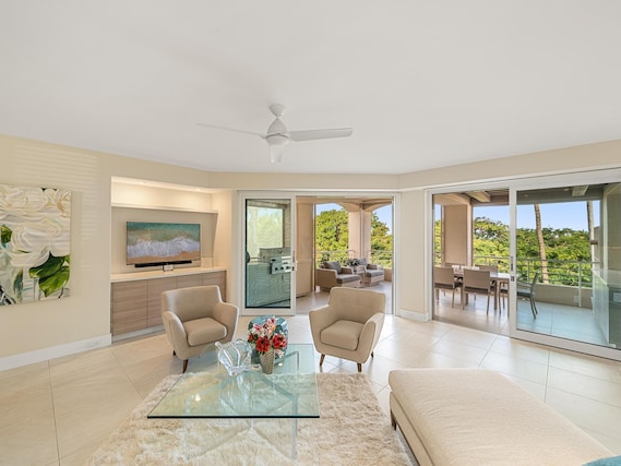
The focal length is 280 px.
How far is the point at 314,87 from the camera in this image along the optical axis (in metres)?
2.09

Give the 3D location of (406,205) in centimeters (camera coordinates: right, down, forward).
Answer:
(178, -51, 534)

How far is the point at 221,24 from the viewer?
147cm

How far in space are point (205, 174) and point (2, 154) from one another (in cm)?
248

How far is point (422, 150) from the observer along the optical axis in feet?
12.2

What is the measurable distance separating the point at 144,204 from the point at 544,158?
5.81m

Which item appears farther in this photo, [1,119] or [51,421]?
[1,119]

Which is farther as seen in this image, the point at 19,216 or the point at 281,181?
the point at 281,181

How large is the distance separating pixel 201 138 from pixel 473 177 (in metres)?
3.86

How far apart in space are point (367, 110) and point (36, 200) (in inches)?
150

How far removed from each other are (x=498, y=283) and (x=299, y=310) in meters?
4.00

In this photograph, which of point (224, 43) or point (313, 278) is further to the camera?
point (313, 278)

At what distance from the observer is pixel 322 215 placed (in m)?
10.9

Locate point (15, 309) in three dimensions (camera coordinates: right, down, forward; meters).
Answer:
(-3.36, 0.87, 3.12)

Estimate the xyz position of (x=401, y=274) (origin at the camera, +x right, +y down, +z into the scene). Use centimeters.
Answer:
(169, 78, 537)

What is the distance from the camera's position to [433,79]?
201 cm

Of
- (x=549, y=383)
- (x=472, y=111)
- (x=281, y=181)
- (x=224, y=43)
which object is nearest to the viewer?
(x=224, y=43)

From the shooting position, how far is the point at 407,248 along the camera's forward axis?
531 cm

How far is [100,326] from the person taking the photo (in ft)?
12.2

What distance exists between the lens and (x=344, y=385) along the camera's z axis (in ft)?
9.24

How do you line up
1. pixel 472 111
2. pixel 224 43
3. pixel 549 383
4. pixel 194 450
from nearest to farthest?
pixel 224 43 → pixel 194 450 → pixel 472 111 → pixel 549 383

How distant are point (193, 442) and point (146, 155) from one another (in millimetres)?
3591

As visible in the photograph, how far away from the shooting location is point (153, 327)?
14.2 feet
